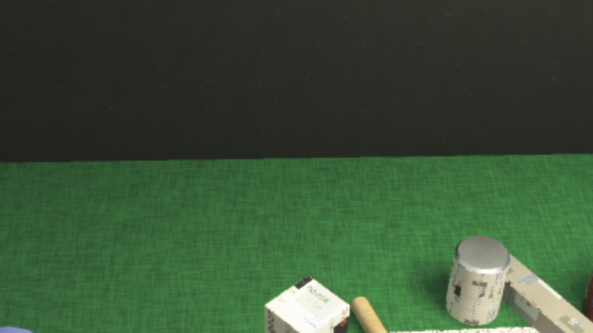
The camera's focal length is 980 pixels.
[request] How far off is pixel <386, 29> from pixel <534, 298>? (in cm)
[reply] 46 centimetres
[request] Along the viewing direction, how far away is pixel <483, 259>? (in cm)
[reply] 132 centimetres
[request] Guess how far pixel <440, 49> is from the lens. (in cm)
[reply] 154 centimetres
